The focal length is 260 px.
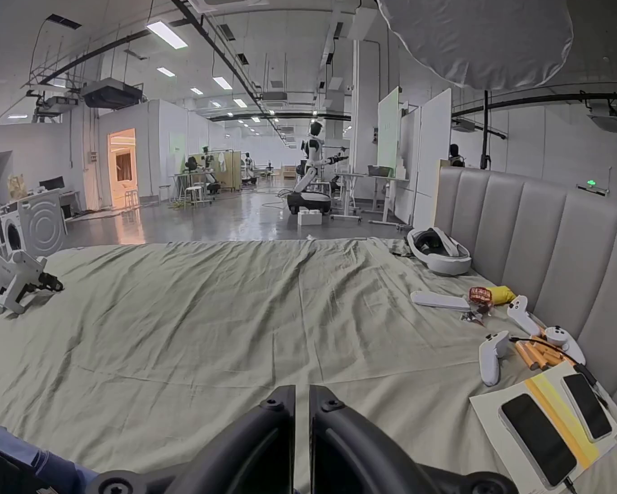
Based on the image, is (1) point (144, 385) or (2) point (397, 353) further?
(2) point (397, 353)

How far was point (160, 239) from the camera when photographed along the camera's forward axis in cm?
322.1

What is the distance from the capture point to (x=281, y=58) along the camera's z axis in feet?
19.85

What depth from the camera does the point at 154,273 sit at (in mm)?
692

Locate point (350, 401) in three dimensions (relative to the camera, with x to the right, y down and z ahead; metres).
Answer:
(0.060, 0.210, 0.305)

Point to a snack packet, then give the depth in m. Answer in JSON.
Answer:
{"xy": [488, 295], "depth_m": 0.564}

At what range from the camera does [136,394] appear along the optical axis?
27.6 cm

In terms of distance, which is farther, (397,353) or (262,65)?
(262,65)

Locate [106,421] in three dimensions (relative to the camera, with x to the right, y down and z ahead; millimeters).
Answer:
(-277, 224, 216)

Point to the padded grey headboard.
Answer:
[571,254]

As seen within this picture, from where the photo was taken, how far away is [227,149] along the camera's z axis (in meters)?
6.75

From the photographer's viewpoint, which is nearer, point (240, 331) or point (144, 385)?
point (144, 385)

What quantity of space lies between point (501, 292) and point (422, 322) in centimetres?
30.1

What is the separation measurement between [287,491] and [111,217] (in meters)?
6.64

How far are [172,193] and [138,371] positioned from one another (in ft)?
23.02

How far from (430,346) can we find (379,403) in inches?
7.01

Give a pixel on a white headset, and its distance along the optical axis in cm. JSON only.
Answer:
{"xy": [439, 254], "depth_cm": 76.0}

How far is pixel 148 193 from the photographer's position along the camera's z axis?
607.7 cm

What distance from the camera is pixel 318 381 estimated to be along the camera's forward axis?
1.124 ft

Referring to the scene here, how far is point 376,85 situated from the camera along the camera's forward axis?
510.5cm
